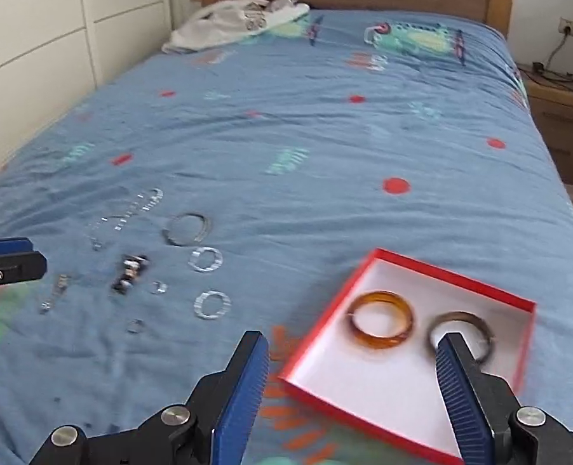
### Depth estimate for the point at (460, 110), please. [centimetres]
Roughly 87.0 cm.

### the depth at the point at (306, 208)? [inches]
It's 23.1 in away.

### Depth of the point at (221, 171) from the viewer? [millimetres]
687 mm from the camera.

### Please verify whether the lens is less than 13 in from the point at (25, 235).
No.

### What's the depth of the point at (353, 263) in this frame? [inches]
The point at (353, 263) sits about 19.4 in away.

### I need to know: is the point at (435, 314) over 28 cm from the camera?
Yes.

